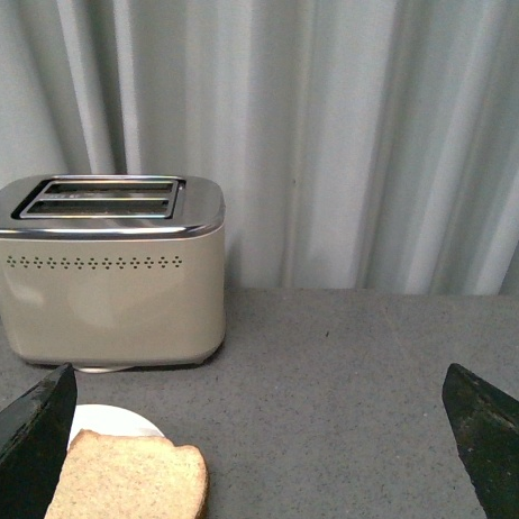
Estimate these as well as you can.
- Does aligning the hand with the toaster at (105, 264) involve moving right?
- nope
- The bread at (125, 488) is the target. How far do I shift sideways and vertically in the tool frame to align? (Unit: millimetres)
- left by 79 millimetres, down by 255 millimetres
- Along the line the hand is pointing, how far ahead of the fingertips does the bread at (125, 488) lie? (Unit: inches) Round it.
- 6 inches
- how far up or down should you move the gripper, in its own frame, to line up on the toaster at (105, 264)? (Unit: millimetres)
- down by 135 millimetres
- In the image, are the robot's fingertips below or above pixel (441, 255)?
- below
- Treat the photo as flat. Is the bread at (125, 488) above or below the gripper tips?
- below
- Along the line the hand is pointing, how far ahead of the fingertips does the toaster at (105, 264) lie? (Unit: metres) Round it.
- 0.30 metres
